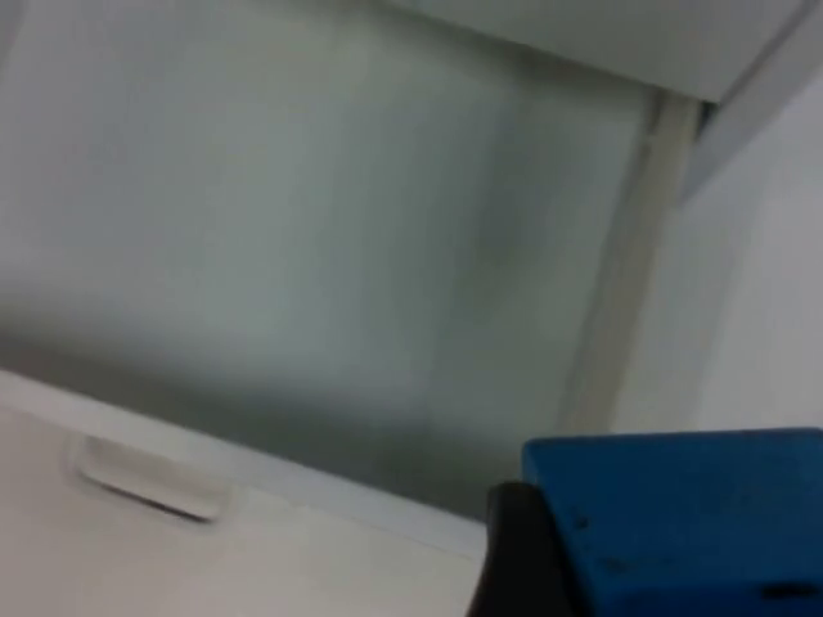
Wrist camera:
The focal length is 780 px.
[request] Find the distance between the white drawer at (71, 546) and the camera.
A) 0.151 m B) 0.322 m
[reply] B
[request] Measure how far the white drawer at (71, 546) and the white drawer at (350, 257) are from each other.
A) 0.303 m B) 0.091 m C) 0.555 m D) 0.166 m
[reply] D
